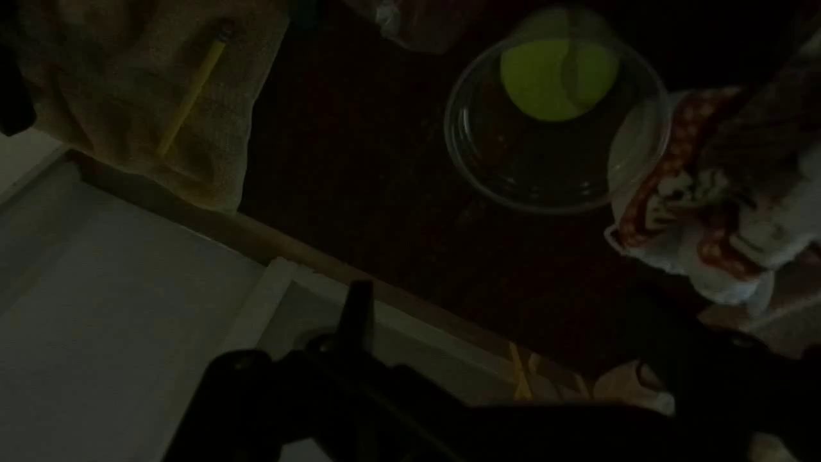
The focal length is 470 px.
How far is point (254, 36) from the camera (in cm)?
33.3
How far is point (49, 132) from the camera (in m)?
0.440
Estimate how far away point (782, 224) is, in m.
0.226
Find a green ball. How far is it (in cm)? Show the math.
Location: (555, 84)
Endpoints: (500, 79), (615, 79)
Span in the image = 615 − 500 = 115 px
True span ≈ 7.1 cm
Distance = focal length × true span ÷ span in the image = 470 × 7.1 ÷ 115 = 29.0 cm
